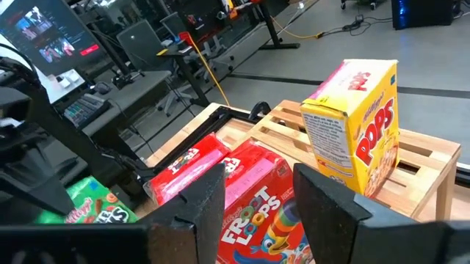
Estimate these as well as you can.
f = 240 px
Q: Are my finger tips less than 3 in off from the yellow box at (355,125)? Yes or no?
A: no
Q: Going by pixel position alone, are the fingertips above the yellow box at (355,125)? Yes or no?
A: No.
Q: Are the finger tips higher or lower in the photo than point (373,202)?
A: Higher.
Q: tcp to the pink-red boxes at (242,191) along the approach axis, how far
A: Approximately 0.031 m.
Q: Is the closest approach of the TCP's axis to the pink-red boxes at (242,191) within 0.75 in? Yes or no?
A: no
